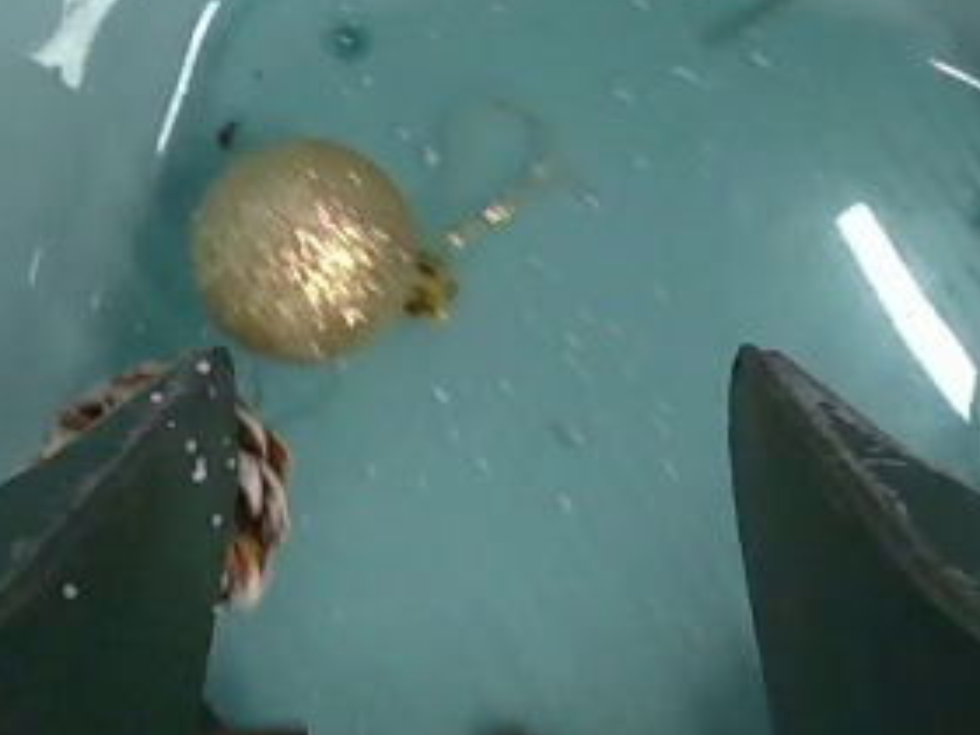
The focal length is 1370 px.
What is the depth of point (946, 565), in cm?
8.8
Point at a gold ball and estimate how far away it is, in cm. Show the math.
Position in the image: (302, 232)
Edge pixels: (194, 250), (418, 250)
Span in the image = 418 - 194 = 224 px
Actual span ≈ 3.6 cm
Depth = focal length · actual span / span in the image = 1370 · 3.6 / 224 = 22.0 cm
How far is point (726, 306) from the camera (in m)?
0.259
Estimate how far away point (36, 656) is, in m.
0.084
